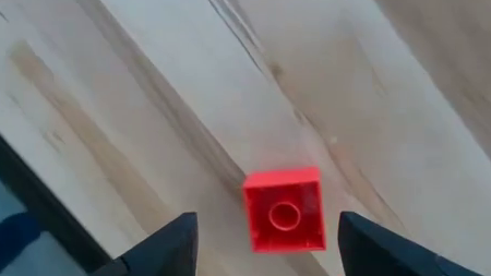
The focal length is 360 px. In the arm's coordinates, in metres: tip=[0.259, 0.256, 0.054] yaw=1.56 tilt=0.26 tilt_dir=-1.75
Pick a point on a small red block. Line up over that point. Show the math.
Small red block: pixel (282, 192)
Spot straight below the gripper: (290, 182)
Gap right in the picture ≈ -0.003 m
Gap up in the picture ≈ -0.004 m
Picture right, in the arm's axes = (cos(yaw), sin(yaw)) = (cos(1.56), sin(1.56)) = (0.011, 1.000)
Picture up, in the arm's axes = (-sin(yaw), cos(yaw)) = (-1.000, 0.011)
Move = gap right × picture right + gap up × picture up = -0.003 × (0.011, 1.000) + (-0.004) × (-1.000, 0.011) = (0.004, -0.003) m
New position = tip + move = (0.259, 0.256) + (0.004, -0.003) = (0.263, 0.253) m
Distance to move = √(0.004² + (-0.003)²) = 0.005 m
Lined up before moving (within 0.02 m)? 0.005 < 0.02, so yes
